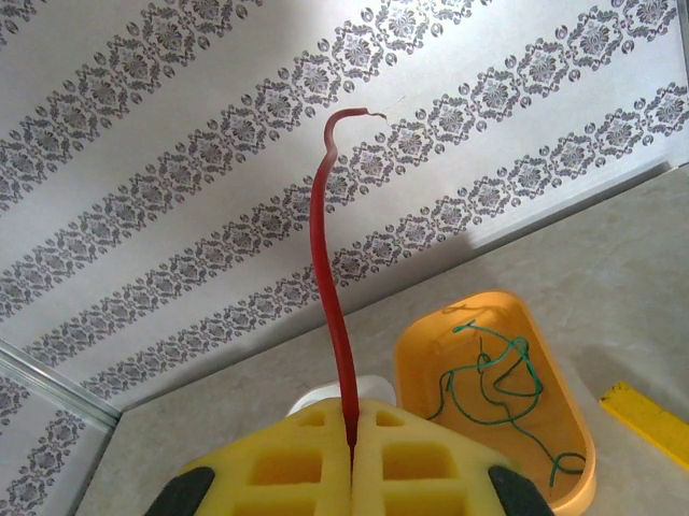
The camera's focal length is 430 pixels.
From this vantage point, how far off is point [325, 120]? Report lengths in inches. 21.7 inches
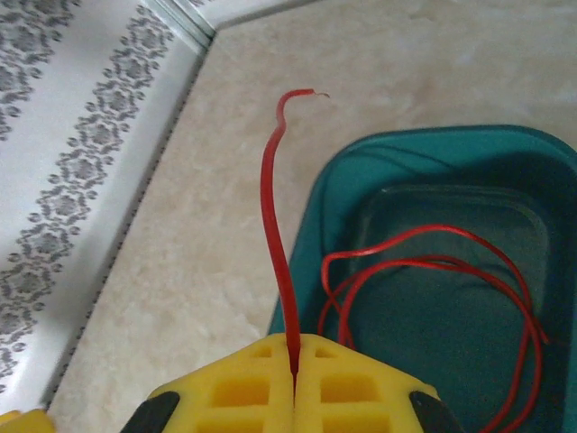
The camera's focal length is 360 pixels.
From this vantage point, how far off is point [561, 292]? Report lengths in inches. 8.0 inches
